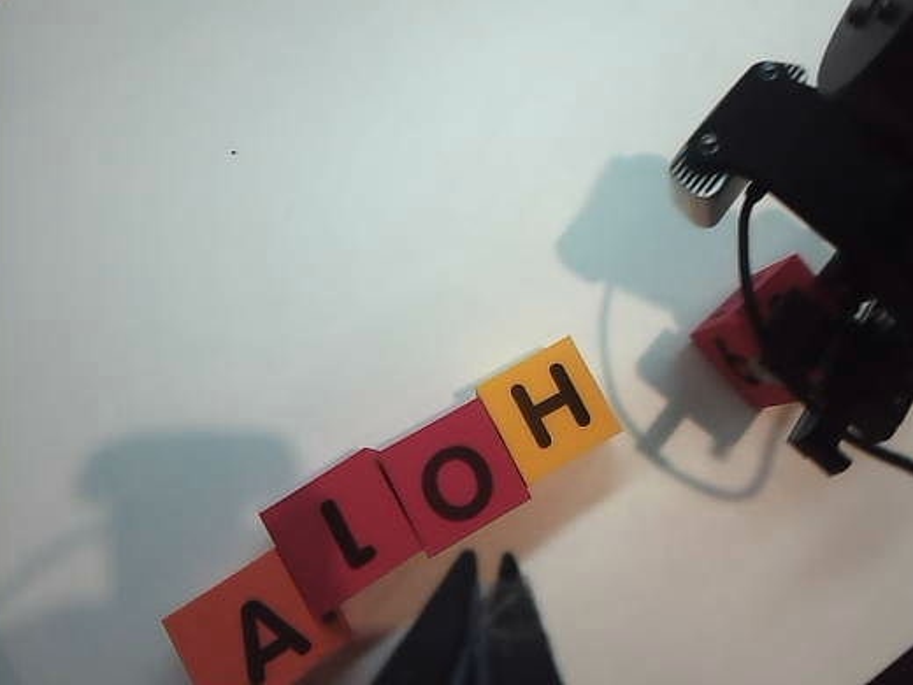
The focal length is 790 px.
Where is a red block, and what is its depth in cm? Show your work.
Pixel: (455, 478)
Endpoints: (402, 505), (506, 447)
Size in pixels = √((506 − 402)² + (505 − 447)²) = 119 px
True size ≈ 5.1 cm
Depth = focal length × true size / size in pixels = 790 × 5.1 / 119 = 33.9 cm
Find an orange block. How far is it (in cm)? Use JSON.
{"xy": [250, 631], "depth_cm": 32.9}
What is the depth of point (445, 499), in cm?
34.9
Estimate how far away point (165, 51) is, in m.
0.450
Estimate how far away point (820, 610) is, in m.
0.393
